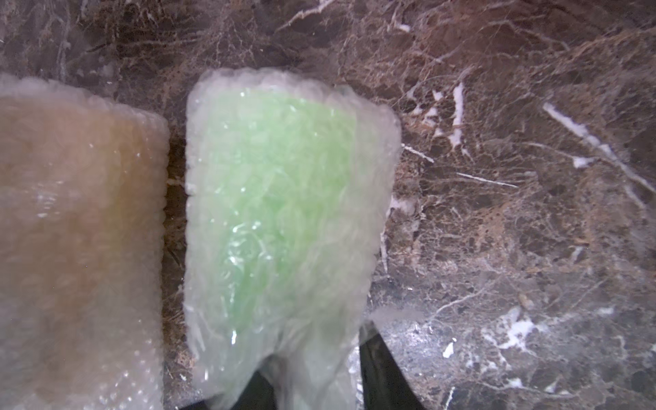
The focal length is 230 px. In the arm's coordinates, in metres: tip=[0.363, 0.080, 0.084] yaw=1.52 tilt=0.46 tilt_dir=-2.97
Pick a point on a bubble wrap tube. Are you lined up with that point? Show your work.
Bubble wrap tube: at (85, 148)
Going straight down, the gripper lands at: (338, 277)
Offset right in the picture ≈ -0.119 m
Offset up in the picture ≈ 0.075 m
Picture right, in the arm's axes = (cos(yaw), sin(yaw)) = (cos(1.52), sin(1.52)) = (0.051, 0.999)
Picture up, in the arm's axes = (-sin(yaw), cos(yaw)) = (-0.999, 0.051)
Move = offset right × picture right + offset up × picture up = -0.119 × (0.051, 0.999) + 0.075 × (-0.999, 0.051) = (-0.081, -0.115) m
Goal = tip + move = (0.363, 0.080) + (-0.081, -0.115) = (0.282, -0.035) m
Length of the move = √((-0.081)² + (-0.115)²) = 0.141 m
Lined up (within 0.02 m)? 0.141 ≥ 0.02, so no
